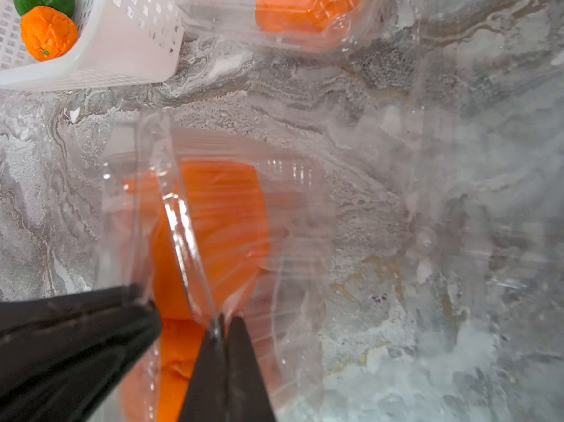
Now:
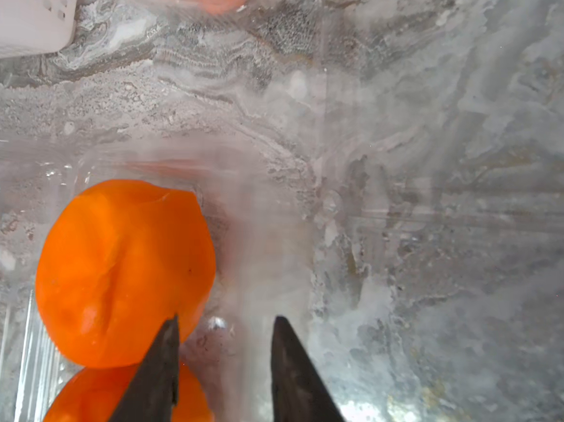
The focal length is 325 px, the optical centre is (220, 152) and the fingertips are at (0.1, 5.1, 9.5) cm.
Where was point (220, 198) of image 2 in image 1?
[304, 223]
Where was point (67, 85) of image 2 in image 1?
[169, 110]
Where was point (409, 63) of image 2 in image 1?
[518, 102]
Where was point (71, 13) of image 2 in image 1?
[177, 49]
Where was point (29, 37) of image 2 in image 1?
[144, 70]
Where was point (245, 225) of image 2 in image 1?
[330, 252]
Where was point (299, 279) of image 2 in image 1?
[387, 313]
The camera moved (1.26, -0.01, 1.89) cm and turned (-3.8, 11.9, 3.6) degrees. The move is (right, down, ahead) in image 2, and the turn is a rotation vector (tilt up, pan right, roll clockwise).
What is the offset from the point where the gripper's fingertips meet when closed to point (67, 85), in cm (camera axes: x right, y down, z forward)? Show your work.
Same point in image 1: (169, 110)
Lens distortion: small
Without the rotation = (169, 110) rotated by (3.8, -11.9, -3.6) degrees = (92, 90)
Parallax in x = 92 - 67 = 25 px
Pixels from centre = 92 - 220 = -128 px
Depth = (focal length * move right - pixels from centre * move ahead) / parallax = (325 * 1.26 - (-128) * 1.89) / 25 = (409.5 - (-241.92)) / 25 = 651.42 / 25 = 26.1 cm
Right of the camera ~ -12.3 cm
Down from the camera ~ -5.1 cm
Offset = (right, down, depth) - fingertips = (-12.3, -5.1, 26.1) - (0.1, 5.1, 9.5) = (-12.4, -10.2, 16.6) cm
If I closed now, would that point be between the fingertips? no
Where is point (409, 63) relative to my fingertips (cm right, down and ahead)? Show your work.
Same point in image 1: (518, 102)
Lens distortion: small, but non-square pixels can throw off triangulation
Estimated depth ~ 15.8 cm
Right of the camera ~ 9.2 cm
Down from the camera ~ -4.1 cm
Offset = (right, down, depth) - fingertips = (9.2, -4.1, 15.8) - (0.1, 5.1, 9.5) = (9.1, -9.2, 6.3) cm
If I closed now, would that point be between the fingertips? no
